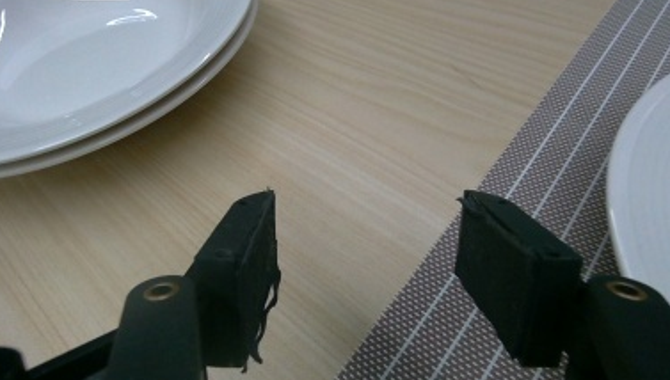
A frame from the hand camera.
[request] Along the viewing direction, how far away is the grey striped placemat at (510,158)?
[reply] 17.5 centimeters
[request] Which of point (654,155) and point (560,244) is the camera farther from?
[reply] point (654,155)
[request] Which one's further back, point (39,324) or point (315,130)?
[reply] point (315,130)
[request] What's the depth of point (125,109) in this frame?
[reply] 15.4 centimeters
[request] Is point (349,75) out past 50 centimeters from the camera? (yes/no)
[reply] no
[request] Estimate the real-world distance between the grey striped placemat at (510,158) and point (560,244).
[reply] 11.4 centimeters
